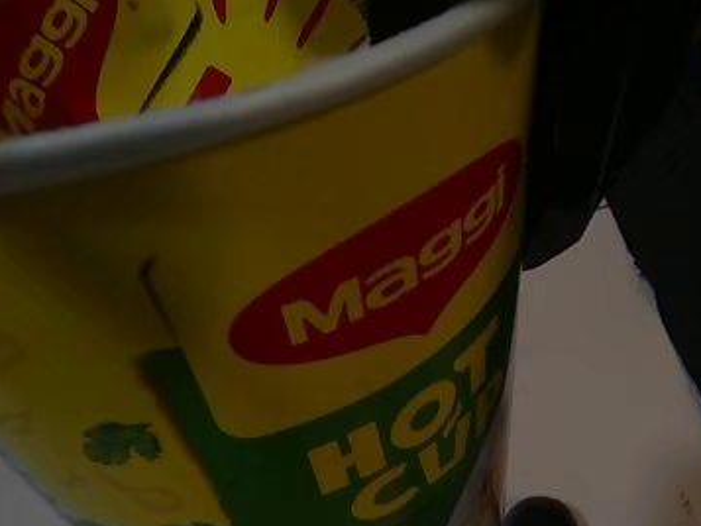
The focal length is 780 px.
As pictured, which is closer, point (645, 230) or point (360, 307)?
point (360, 307)

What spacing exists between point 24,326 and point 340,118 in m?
0.043

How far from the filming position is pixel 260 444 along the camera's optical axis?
0.075 metres

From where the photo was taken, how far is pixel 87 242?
74mm

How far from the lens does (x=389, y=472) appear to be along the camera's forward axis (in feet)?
0.266

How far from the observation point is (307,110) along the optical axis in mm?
68

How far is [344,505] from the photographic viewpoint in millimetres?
82

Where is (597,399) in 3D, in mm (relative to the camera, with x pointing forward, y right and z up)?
(593, 195, -107)

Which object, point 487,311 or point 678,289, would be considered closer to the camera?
point 487,311

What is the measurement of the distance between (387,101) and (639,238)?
0.636m

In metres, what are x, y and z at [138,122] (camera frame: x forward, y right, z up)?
(0.067, -0.017, 0.011)

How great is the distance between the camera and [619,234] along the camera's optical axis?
2.177 ft

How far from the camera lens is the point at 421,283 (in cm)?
7.5

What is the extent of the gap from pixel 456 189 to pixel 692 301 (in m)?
0.614

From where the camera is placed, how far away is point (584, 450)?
57.5cm

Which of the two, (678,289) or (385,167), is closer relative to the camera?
(385,167)

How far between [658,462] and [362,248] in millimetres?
562

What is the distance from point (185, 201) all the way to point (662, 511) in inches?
22.38

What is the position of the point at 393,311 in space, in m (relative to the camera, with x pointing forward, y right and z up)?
(0.074, 0.004, -0.005)

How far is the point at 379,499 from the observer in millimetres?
84
